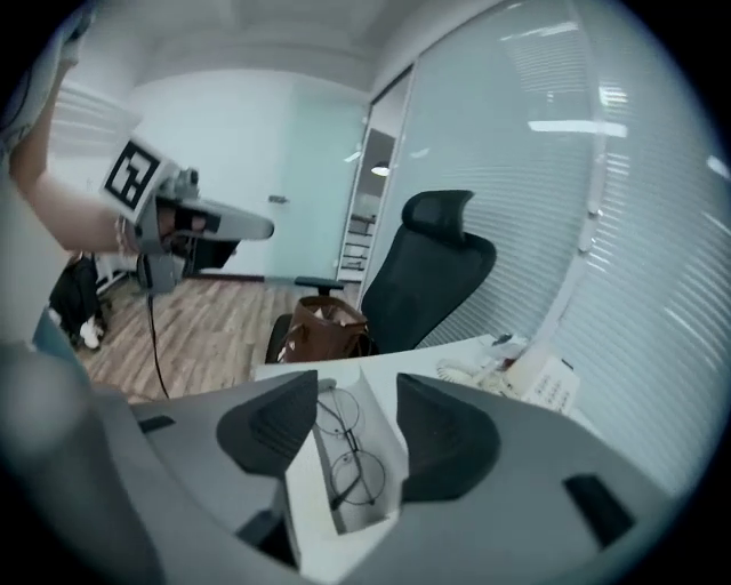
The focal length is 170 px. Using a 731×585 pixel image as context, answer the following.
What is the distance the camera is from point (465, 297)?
41.5 centimetres

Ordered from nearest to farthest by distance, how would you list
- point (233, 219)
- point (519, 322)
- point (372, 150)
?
point (233, 219) < point (519, 322) < point (372, 150)

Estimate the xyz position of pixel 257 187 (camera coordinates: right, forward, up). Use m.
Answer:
(-1.106, 1.527, 1.098)

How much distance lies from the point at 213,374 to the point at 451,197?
58.34 inches

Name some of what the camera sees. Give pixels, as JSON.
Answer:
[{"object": "glasses", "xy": [351, 456]}]

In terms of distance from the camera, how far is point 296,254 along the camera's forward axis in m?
1.985

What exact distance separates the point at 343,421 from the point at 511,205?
2.300ft

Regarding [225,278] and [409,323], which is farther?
[225,278]

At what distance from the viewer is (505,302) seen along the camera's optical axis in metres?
0.449

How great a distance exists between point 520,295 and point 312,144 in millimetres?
2179

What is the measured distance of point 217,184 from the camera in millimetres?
1351

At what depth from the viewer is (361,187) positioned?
228.3cm

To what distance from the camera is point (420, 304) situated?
54.5 cm

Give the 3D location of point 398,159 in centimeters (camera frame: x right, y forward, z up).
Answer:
(25.1, 98.7, 88.4)

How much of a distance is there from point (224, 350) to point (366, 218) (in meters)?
2.306

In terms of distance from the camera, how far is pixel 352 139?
1.594 m

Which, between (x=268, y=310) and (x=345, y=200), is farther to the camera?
(x=345, y=200)

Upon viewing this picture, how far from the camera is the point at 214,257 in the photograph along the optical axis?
175mm
